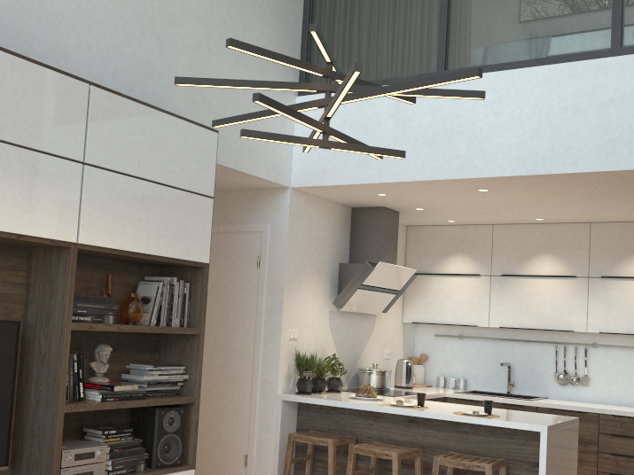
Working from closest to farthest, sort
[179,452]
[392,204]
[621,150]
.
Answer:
[179,452] → [621,150] → [392,204]

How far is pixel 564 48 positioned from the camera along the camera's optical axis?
505cm

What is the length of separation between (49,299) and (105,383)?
60 centimetres

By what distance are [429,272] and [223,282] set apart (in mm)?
2265

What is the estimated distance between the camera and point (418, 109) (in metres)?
5.48

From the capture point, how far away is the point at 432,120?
5.41 m

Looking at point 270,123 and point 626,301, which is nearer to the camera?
point 270,123

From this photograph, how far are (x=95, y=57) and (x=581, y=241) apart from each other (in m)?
4.42

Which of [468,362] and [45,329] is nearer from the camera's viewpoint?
[45,329]

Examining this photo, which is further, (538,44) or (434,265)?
(434,265)

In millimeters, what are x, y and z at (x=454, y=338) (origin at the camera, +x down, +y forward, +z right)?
(989, 7645, 1336)

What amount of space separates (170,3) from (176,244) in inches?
60.8

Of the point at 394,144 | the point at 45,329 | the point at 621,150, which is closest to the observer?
the point at 45,329

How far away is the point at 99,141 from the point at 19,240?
26.0 inches

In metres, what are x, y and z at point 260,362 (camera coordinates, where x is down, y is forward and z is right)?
(0.95, 5.89, -0.43)

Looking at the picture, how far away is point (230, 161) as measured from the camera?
5335 mm

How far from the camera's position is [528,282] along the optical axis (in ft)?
23.1

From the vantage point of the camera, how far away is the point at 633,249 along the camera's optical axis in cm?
661

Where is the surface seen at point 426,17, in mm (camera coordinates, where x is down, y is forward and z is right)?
(-1541, 5594, 762)

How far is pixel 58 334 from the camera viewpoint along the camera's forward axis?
3715mm

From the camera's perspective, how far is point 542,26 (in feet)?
16.9

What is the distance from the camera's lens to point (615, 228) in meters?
6.70

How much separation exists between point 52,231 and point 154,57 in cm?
154
